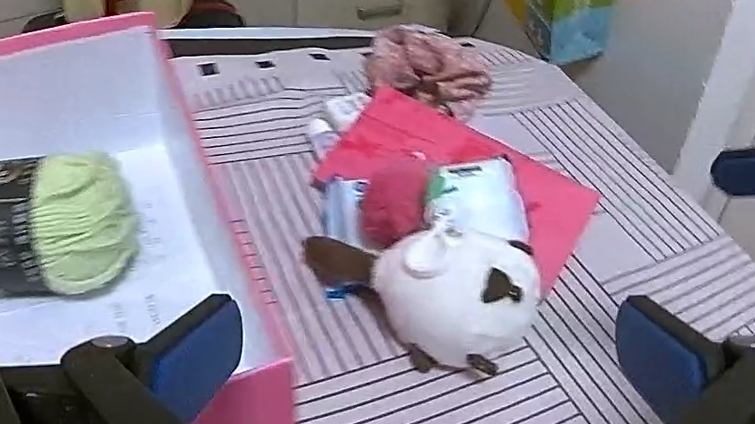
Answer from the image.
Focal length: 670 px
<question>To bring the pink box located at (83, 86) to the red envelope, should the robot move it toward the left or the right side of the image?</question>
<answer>right</answer>
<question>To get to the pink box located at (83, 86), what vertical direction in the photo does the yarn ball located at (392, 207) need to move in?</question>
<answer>up</answer>
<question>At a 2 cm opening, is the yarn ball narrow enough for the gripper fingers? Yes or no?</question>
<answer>No</answer>
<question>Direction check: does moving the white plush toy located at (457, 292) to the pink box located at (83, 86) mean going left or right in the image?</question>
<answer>left</answer>
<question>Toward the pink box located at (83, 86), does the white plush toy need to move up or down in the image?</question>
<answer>up</answer>
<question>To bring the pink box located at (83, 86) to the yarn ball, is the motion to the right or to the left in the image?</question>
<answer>right</answer>
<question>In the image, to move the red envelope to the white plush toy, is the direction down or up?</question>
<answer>down</answer>
